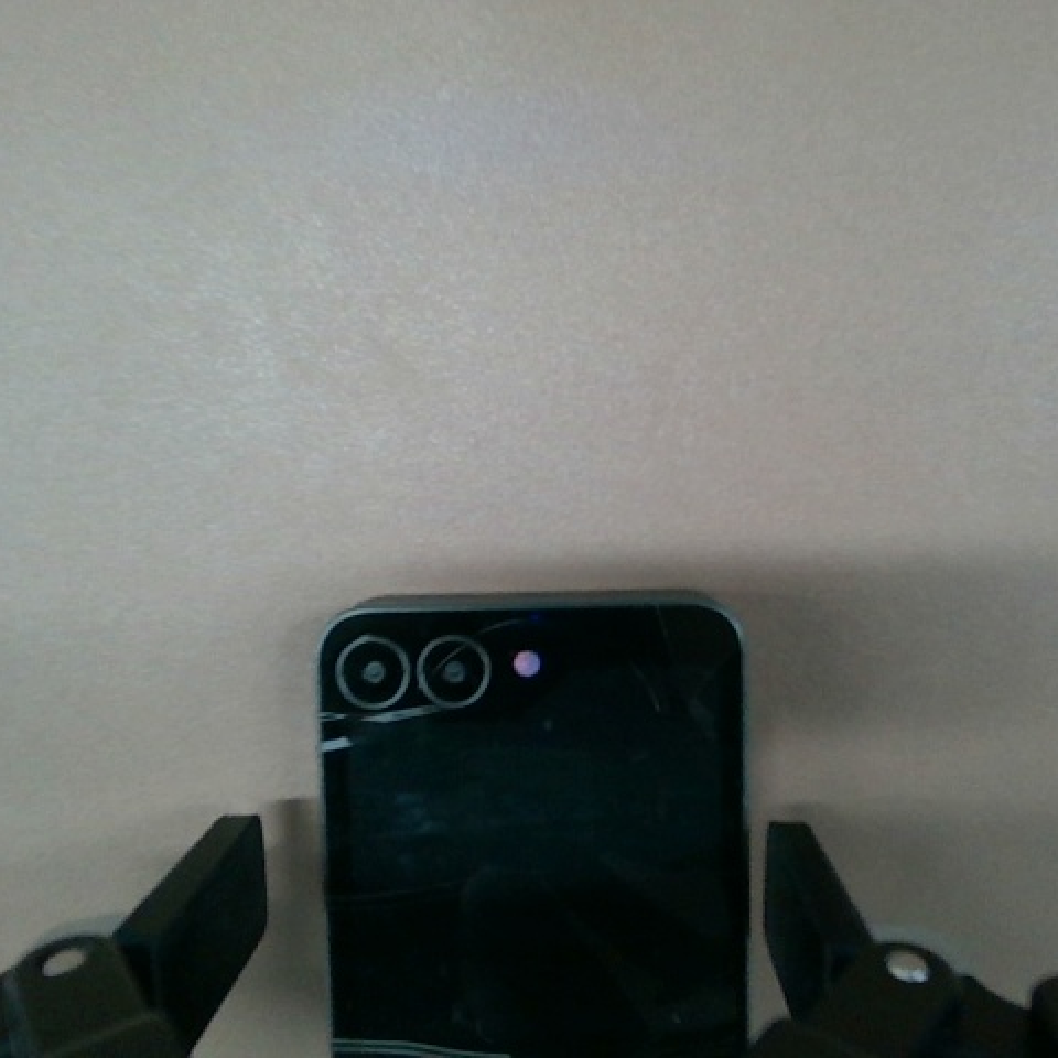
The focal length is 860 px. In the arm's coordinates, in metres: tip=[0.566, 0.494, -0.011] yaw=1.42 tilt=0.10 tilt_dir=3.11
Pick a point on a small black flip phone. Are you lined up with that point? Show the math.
Small black flip phone: pixel (532, 818)
Where the gripper would land: (522, 842)
Error right in the image ≈ 0.004 m
Error up in the image ≈ 0.014 m
Image right, in the arm's axes = (cos(yaw), sin(yaw)) = (cos(1.42), sin(1.42)) = (0.150, 0.989)
Image up, in the arm's axes = (-sin(yaw), cos(yaw)) = (-0.989, 0.150)
Move = error right · image right + error up · image up = 0.004 · (0.150, 0.989) + 0.014 · (-0.989, 0.150) = (-0.013, 0.006) m
New position = tip + move = (0.566, 0.494) + (-0.013, 0.006) = (0.553, 0.500) m
Distance to move = √((-0.013)² + 0.006²) = 0.014 m
Lined up (within 0.02 m)? 0.014 < 0.02, so yes
